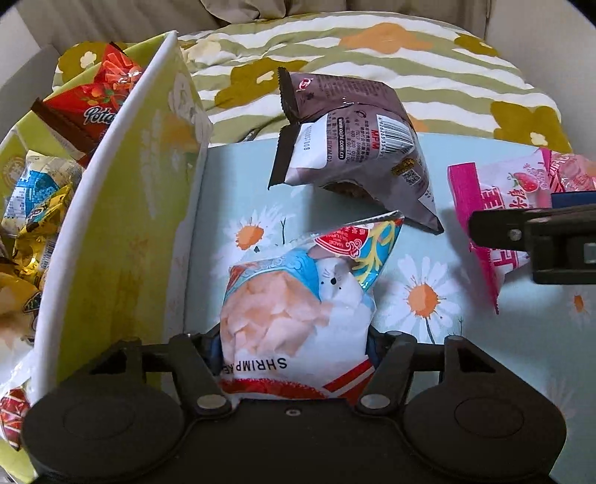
Q1. whether the green box seen at 123,223 is farther from the viewer than point 377,88
Reply YES or NO.
A1. NO

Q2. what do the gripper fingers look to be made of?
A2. Black plastic, with metal screws

Q3. Next, the distance between point 377,88 and point 181,140.
A3. 13.9 cm

Q4. Which is nearer to us in this shot, the shrimp-chip bag seen at 298,305 or the brown bag seen at 357,137?
A4. The shrimp-chip bag

Q5. what depth is point 335,365 at
A5. 9.4 cm

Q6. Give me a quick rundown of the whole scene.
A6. A black gripper is at a bag of shrimp snacks on a light blue surface printed with daisies. Other packaged snacks lie nearby, and a yellow-green box on the left holds more wrapped items. Behind it all is a striped, flowered fabric.

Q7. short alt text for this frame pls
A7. Gripper holding a snack bag over a daisy-print surface

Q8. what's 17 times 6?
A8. 102

